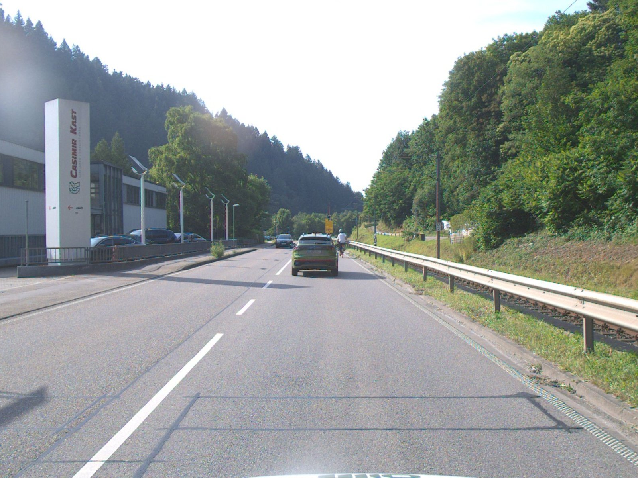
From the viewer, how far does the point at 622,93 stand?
30053mm

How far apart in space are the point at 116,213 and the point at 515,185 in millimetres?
28296

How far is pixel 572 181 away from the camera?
32234mm

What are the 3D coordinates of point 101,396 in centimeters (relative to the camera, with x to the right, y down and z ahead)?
(-204, 141, 612)

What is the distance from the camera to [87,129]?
24.7 metres

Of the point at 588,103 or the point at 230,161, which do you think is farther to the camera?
the point at 230,161

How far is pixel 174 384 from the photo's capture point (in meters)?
6.55

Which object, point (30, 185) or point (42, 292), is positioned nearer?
point (42, 292)

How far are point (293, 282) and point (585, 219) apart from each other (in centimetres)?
1950

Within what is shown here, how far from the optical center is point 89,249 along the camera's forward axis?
79.0ft

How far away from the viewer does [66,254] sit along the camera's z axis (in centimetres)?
2413

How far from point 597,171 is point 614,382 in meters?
27.9

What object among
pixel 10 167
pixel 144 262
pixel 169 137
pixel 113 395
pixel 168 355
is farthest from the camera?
pixel 169 137

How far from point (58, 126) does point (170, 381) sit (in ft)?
64.6

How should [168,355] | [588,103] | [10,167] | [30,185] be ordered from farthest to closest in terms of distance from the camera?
1. [30,185]
2. [10,167]
3. [588,103]
4. [168,355]

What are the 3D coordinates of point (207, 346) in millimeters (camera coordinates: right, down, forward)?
(-1516, 1387, 8767)

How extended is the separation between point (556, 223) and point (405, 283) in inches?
813

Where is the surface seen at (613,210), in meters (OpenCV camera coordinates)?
(13.65, -1.26, 29.55)

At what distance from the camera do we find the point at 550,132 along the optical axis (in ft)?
133

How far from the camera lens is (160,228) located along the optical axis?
66.6 metres

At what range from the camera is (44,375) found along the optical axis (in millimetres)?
6941

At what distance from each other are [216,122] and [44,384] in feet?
244
